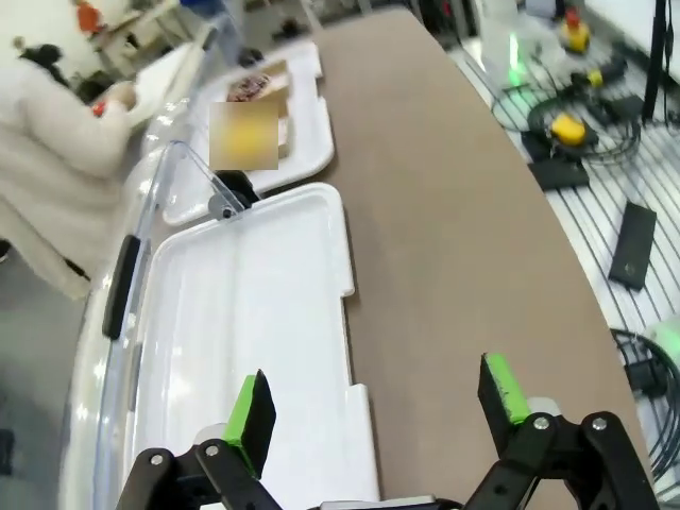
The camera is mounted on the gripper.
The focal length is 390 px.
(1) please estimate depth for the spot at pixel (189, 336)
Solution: That's 46.6 cm.
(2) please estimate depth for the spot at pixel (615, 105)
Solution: That's 59.1 cm.
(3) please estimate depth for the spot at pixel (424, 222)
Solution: That's 44.8 cm.
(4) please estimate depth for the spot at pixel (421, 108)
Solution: That's 56.3 cm.
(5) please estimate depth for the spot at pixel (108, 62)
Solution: That's 367.9 cm.
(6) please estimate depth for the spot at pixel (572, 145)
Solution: That's 58.1 cm.
